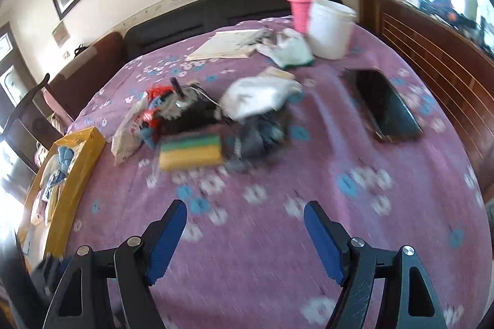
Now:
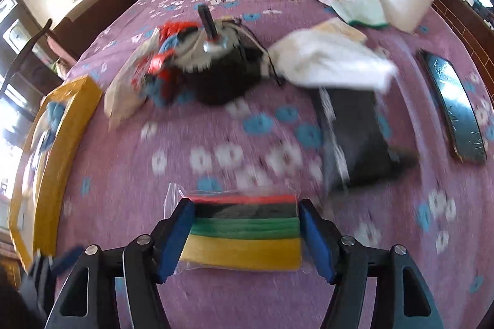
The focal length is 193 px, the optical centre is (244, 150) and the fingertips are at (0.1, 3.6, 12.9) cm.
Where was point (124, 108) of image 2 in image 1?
[125, 149]
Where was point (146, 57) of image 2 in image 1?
[139, 113]
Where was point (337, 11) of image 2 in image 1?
[274, 60]
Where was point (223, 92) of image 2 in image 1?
[191, 131]
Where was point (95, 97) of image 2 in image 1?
[100, 144]
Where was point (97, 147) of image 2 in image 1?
[104, 178]
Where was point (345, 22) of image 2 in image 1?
[278, 67]
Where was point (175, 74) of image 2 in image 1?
[160, 123]
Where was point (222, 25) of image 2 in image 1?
[187, 88]
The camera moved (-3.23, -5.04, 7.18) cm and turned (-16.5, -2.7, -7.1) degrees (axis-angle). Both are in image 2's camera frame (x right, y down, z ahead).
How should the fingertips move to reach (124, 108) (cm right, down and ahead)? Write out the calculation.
Same point in image 1: (125, 149)
Lens distortion: too large to triangulate
Depth ≈ 17.1 cm
Right of the camera ≈ -12.7 cm
Down from the camera ≈ -4.5 cm
Offset = (right, down, depth) - fingertips = (-12.7, -4.5, 17.1) - (0.1, 3.6, 12.9) = (-12.8, -8.1, 4.2) cm
Would the fingertips close on that exact spot? no
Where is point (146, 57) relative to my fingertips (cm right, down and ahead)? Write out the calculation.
Same point in image 1: (139, 113)
Lens distortion: too large to triangulate
Depth ≈ 17.9 cm
Right of the camera ≈ -11.1 cm
Down from the camera ≈ -10.6 cm
Offset = (right, down, depth) - fingertips = (-11.1, -10.6, 17.9) - (0.1, 3.6, 12.9) = (-11.2, -14.2, 5.0) cm
Would the fingertips close on that exact spot? no
